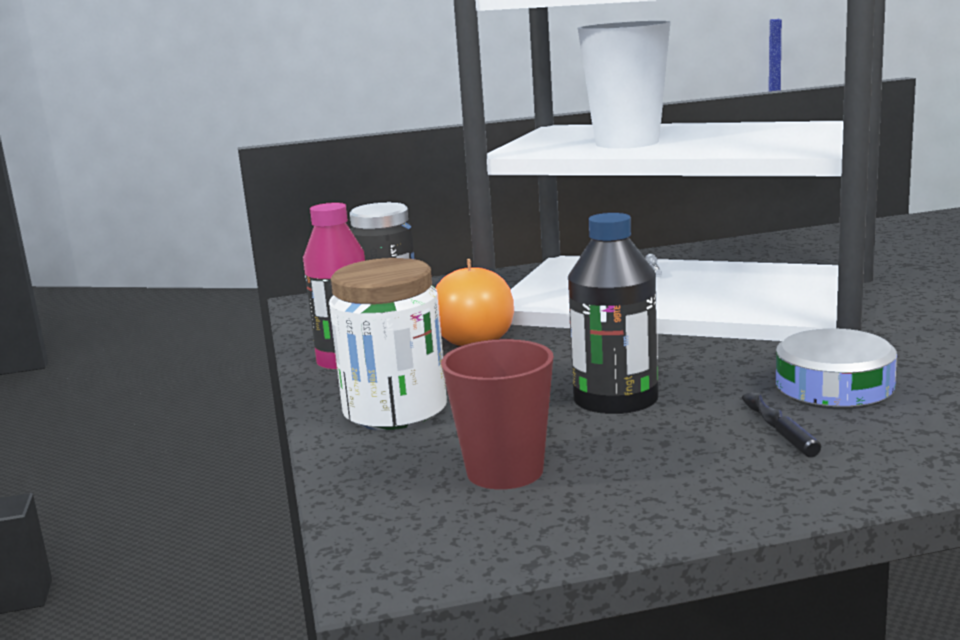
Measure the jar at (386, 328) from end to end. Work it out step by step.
Actual size ≈ 12.7 cm
Edges: (380, 259), (395, 429)
Size in the image = √((395 - 380)² + (429 - 259)²) = 171 px
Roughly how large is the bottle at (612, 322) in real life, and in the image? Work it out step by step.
Actual size ≈ 14.7 cm
Edges: (610, 213), (614, 413)
Size in the image = √((614 - 610)² + (413 - 213)²) = 200 px
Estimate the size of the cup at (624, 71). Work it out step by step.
Actual size ≈ 11.0 cm
Edges: (624, 22), (624, 148)
Size in the image = 148 - 22 = 126 px
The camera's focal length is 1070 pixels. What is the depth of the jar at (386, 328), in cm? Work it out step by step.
Depth = focal length × actual size / size in the image = 1070 × 12.7 / 171 = 79.5 cm
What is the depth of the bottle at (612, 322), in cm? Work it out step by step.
Depth = focal length × actual size / size in the image = 1070 × 14.7 / 200 = 78.6 cm
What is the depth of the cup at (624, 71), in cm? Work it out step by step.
Depth = focal length × actual size / size in the image = 1070 × 11.0 / 126 = 93.4 cm
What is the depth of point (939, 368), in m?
0.832
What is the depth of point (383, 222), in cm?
104.0
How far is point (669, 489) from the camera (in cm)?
67.7
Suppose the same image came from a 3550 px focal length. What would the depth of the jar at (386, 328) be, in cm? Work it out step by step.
Depth = focal length × actual size / size in the image = 3550 × 12.7 / 171 = 263.7 cm
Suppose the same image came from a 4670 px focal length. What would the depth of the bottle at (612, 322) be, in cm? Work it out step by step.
Depth = focal length × actual size / size in the image = 4670 × 14.7 / 200 = 343.2 cm
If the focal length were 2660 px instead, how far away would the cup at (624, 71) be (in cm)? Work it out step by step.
Depth = focal length × actual size / size in the image = 2660 × 11.0 / 126 = 232.2 cm
